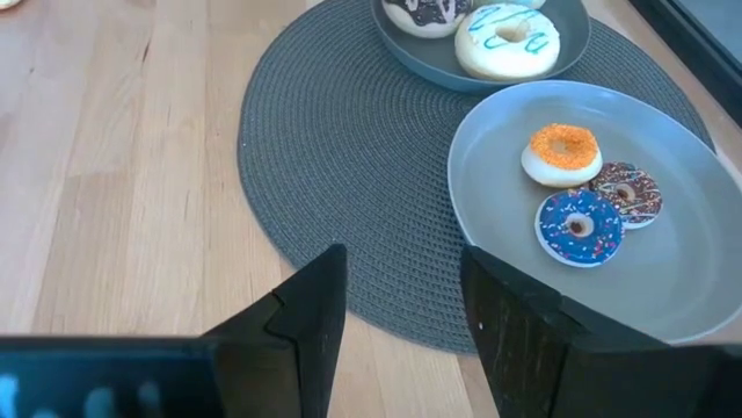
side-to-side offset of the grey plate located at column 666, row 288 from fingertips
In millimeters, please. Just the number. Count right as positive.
+169
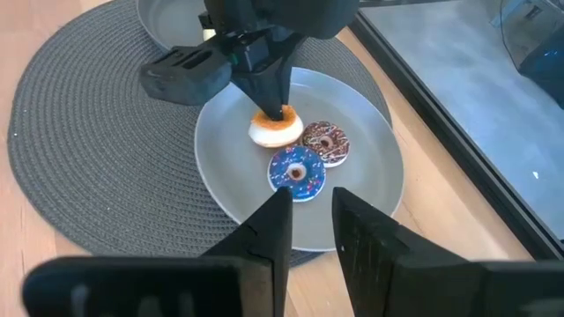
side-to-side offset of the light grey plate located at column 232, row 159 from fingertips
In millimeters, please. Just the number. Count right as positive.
-55
